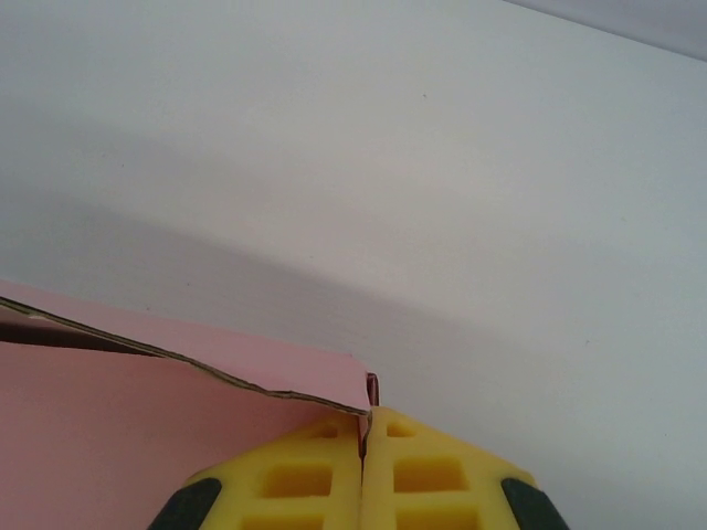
<question>Range to the spot at (647, 19)?</question>
<answer>approximately 426 millimeters</answer>
<question>Quick one: the spot at (653, 360) nearer the lens than the spot at (274, 454)? True or false?</question>
<answer>false</answer>
<question>what depth is the spot at (643, 88) at</question>
<answer>approximately 365 millimeters</answer>
<question>In three-dimensional space, how far apart are the spot at (620, 228) and the spot at (653, 360)?</question>
<answer>approximately 90 millimeters</answer>
<question>The spot at (620, 228) or the spot at (664, 124): which one is farther away from the camera?</question>
<answer>the spot at (664, 124)</answer>
<question>I want to know how far the spot at (167, 149) is from the camera.</question>
<answer>approximately 263 millimeters</answer>
